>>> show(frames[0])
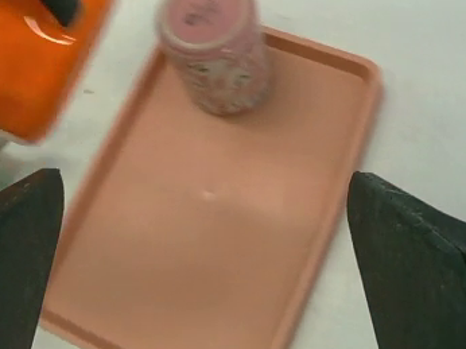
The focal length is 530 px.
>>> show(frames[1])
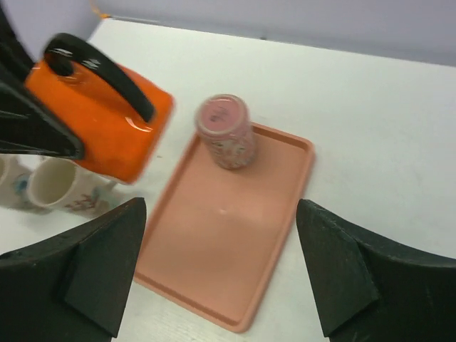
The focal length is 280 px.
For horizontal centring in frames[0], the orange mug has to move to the right.
